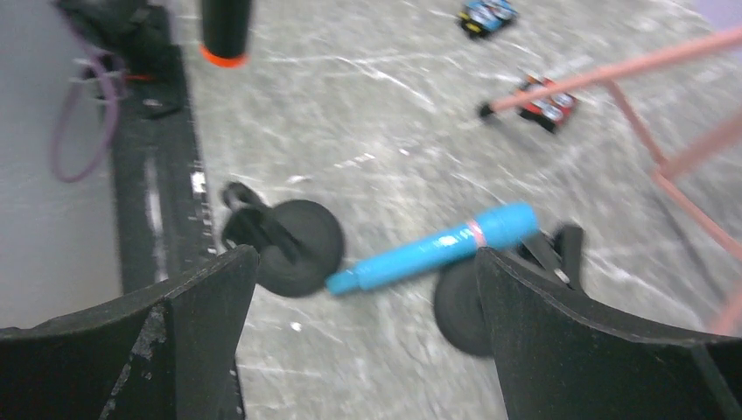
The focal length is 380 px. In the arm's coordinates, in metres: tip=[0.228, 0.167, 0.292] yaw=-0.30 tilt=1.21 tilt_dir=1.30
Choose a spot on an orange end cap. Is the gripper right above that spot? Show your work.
Orange end cap: at (230, 63)
Going straight down, the gripper lands at: (392, 310)
Error right in the image ≈ -0.106 m
Error up in the image ≈ 0.156 m
Image right, in the arm's axes = (cos(yaw), sin(yaw)) = (cos(-0.30), sin(-0.30)) = (0.955, -0.296)
Image up, in the arm's axes = (-sin(yaw), cos(yaw)) = (0.296, 0.955)
Move = error right × image right + error up × image up = -0.106 × (0.955, -0.296) + 0.156 × (0.296, 0.955) = (-0.055, 0.180) m
Target = tip + move = (0.228, 0.167) + (-0.055, 0.180) = (0.173, 0.347) m
Length of the move = √((-0.055)² + 0.180²) = 0.188 m
Lined up (within 0.02 m)? 0.188 ≥ 0.02, so no
